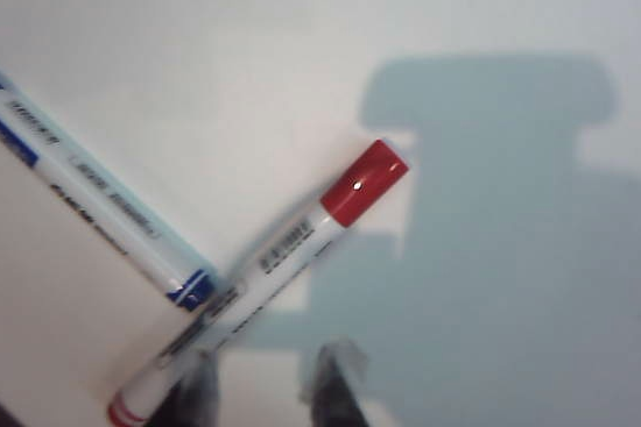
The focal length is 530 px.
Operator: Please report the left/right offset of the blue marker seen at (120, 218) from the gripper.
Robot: Left 6.6 cm
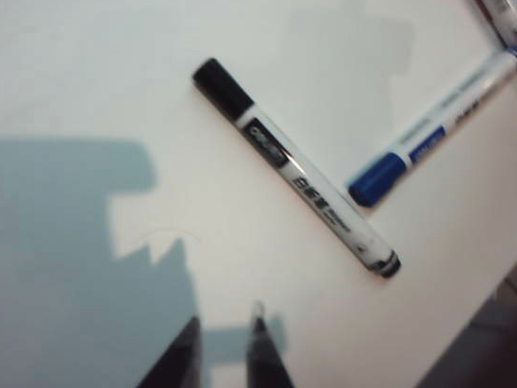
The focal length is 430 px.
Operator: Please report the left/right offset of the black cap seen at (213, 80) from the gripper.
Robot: Left 1.9 cm
